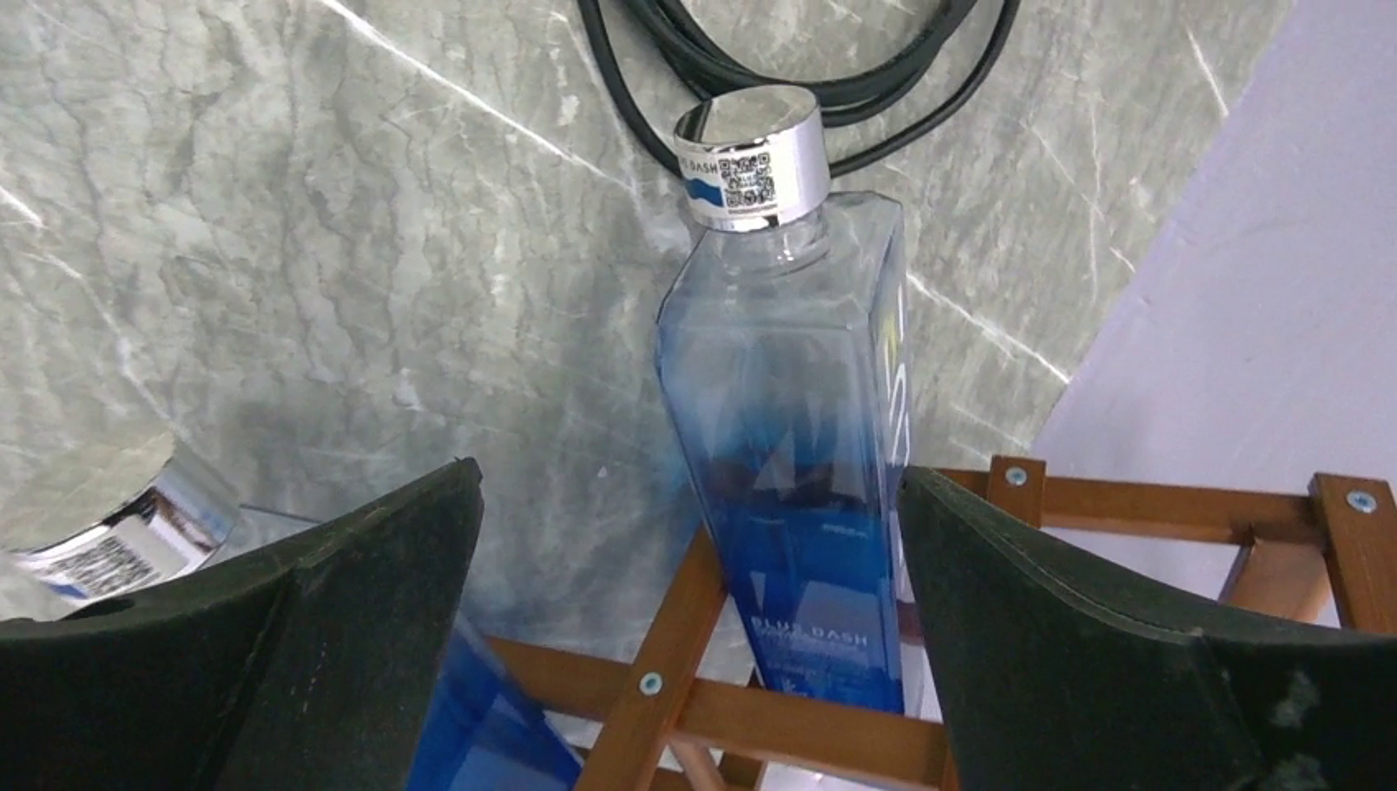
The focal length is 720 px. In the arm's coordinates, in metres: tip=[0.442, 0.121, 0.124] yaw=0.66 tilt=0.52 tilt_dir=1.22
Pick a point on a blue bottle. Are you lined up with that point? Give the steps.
Blue bottle: pixel (783, 317)
Spot straight below the gripper: (543, 268)
Offset right in the picture: about 0.035 m
Offset up in the picture: about 0.020 m (as if seen from straight overhead; perspective puts the point's pixel below the landing spot)
Picture right, in the arm's axes = (cos(yaw), sin(yaw)) = (cos(0.66), sin(0.66)) = (0.790, 0.613)
Picture up, in the arm's axes = (-sin(yaw), cos(yaw)) = (-0.613, 0.790)
Move = offset right * picture right + offset up * picture up = 0.035 * (0.790, 0.613) + 0.020 * (-0.613, 0.790) = (0.015, 0.037) m
Goal = tip + move = (0.442, 0.121) + (0.015, 0.037) = (0.457, 0.158) m
Distance to move = sqrt(0.015^2 + 0.037^2) = 0.040 m
Lined up (within 0.02 m)? 0.040 >= 0.02, so no
